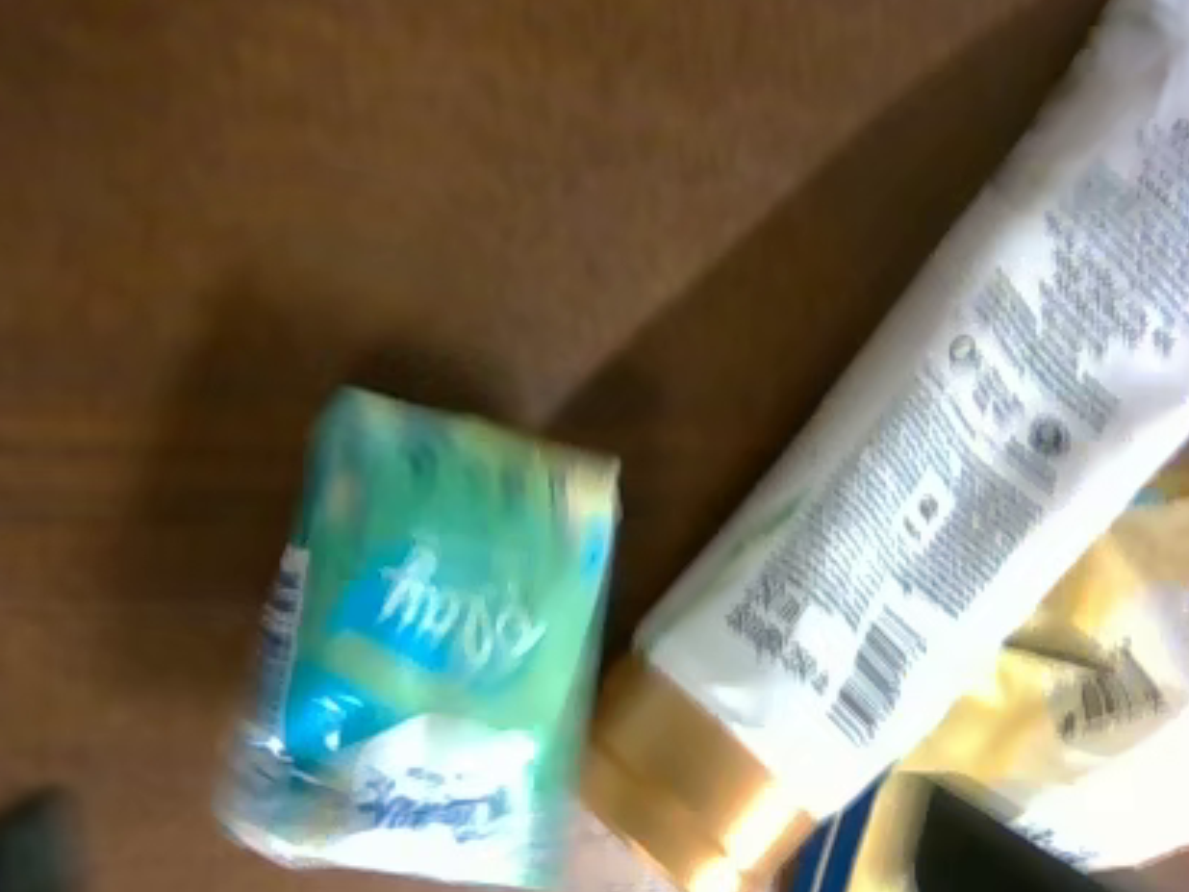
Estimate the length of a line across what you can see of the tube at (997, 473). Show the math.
Actual size ≈ 5.6 cm
Opposite edges: (863, 350), (1080, 549)
Size in pixels = √((1080 - 863)² + (549 - 350)²) = 294 px
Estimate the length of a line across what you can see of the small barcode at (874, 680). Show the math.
Actual size ≈ 2.2 cm
Opposite edges: (848, 736), (902, 624)
Size in pixels = √((902 - 848)² + (736 - 624)²) = 124 px
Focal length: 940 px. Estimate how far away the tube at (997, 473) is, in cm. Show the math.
Distance = focal length · actual size / size in pixels = 940 · 5.6 / 294 = 17.9 cm
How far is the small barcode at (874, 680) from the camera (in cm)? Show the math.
Distance = focal length · actual size / size in pixels = 940 · 2.2 / 124 = 16.7 cm
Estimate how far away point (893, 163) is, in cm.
19.5
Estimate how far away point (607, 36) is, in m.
0.17
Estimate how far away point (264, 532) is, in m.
0.17
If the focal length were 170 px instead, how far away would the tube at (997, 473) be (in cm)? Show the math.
Distance = focal length · actual size / size in pixels = 170 · 5.6 / 294 = 3.2 cm
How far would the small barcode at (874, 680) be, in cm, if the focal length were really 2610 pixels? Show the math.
Distance = focal length · actual size / size in pixels = 2610 · 2.2 / 124 = 46.3 cm
